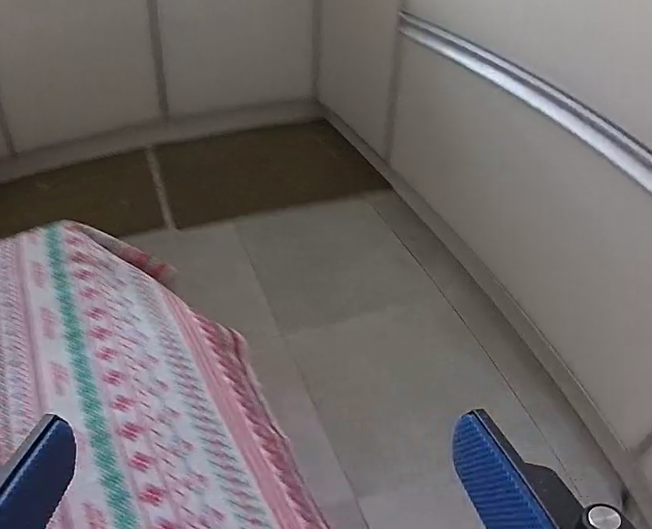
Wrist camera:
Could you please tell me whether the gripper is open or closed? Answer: It is open.
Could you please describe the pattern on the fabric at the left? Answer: It has rows of small pink and red motifs on white, with pink and green stripes.
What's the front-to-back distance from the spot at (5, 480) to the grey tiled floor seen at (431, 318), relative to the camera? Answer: 0.721 m
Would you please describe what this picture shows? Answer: A gripper with two blue fingers is held above a grey tiled floor with a brown section at the far end, next to a patterned pink, white and green cloth and pale panelled walls with a metallic rail.
